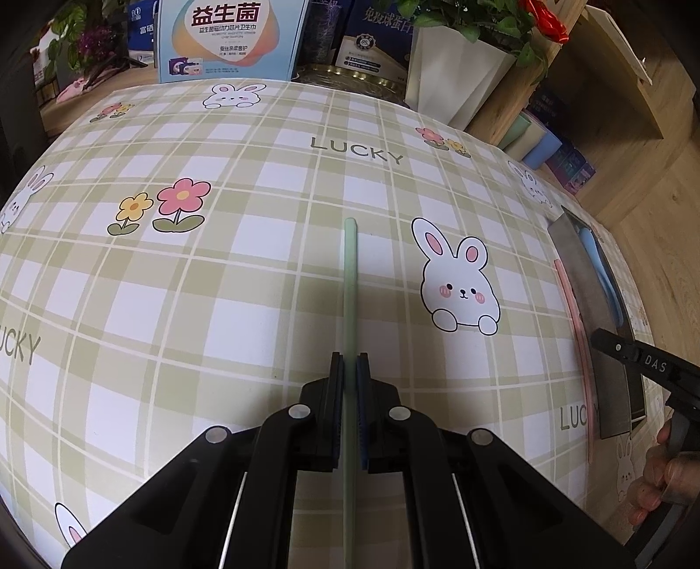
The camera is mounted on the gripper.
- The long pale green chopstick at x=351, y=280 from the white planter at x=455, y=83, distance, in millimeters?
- 376 millimeters
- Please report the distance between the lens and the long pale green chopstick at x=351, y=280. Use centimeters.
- 15.7 centimeters
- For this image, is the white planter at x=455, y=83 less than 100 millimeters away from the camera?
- nope
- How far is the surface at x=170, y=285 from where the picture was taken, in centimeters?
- 12.6 centimeters
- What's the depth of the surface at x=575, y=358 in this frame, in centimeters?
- 18.4 centimeters
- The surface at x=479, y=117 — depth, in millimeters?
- 378 millimeters
